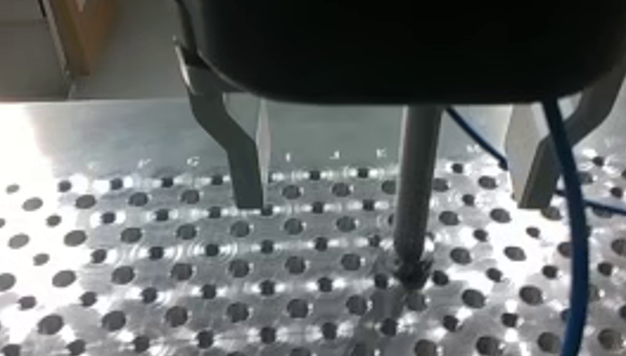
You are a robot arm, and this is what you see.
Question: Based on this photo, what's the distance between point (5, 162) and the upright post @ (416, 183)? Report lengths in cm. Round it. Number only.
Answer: 18

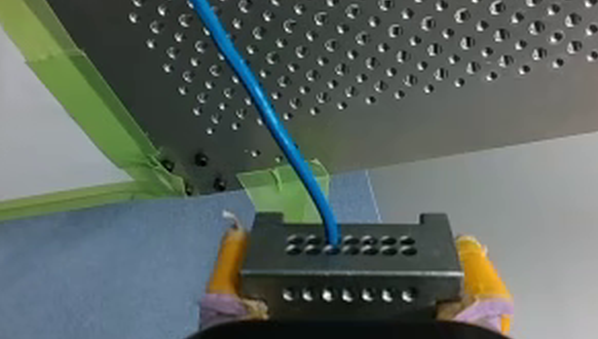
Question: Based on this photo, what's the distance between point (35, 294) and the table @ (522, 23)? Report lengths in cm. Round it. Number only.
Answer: 58

